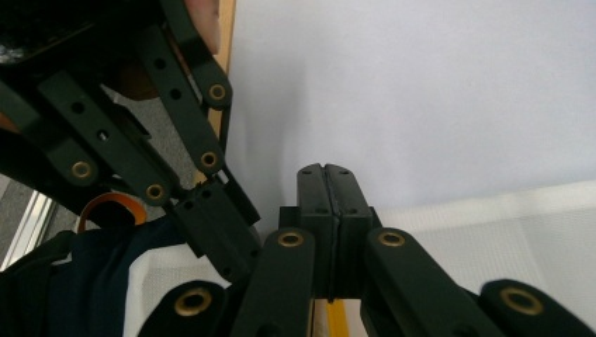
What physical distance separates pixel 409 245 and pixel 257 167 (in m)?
0.099

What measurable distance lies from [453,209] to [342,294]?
0.240 ft

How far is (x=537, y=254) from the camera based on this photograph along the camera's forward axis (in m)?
0.106

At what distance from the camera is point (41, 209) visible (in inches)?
42.60

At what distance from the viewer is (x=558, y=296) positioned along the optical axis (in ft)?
0.329

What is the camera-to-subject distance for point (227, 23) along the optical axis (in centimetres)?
20.0

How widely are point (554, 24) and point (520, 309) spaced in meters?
0.190

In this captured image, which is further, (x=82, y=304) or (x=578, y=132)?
(x=82, y=304)

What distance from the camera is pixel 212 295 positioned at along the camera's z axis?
0.053 m

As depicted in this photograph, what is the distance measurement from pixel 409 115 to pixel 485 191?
0.162 ft

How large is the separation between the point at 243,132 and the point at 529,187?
0.439ft

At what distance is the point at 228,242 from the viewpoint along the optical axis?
0.107 m

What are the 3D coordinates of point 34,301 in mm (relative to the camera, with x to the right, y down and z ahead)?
(-189, 96, 218)

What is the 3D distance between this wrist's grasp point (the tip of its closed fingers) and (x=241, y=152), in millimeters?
60

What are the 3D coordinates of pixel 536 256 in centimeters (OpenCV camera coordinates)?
(8.4, 3.1, 10.6)

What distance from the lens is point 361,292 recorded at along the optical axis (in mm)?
74

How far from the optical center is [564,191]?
0.116m

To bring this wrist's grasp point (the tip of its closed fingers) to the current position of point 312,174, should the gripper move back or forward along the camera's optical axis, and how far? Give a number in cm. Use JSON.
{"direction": "back", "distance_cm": 2.6}

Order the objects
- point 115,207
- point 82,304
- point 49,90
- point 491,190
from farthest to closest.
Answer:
point 115,207
point 82,304
point 491,190
point 49,90

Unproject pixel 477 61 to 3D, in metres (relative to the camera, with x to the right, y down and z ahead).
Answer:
(0.097, -0.058, 0.164)

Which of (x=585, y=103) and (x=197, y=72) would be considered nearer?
(x=197, y=72)

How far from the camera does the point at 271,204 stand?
0.141 m

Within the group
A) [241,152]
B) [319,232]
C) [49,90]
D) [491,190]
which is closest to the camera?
[319,232]

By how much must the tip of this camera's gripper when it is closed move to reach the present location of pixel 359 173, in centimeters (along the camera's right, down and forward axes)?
(2.0, -0.4, 3.1)

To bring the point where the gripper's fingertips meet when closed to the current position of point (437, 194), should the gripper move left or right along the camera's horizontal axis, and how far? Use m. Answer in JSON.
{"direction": "right", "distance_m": 0.052}

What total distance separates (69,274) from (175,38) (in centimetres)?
20.2
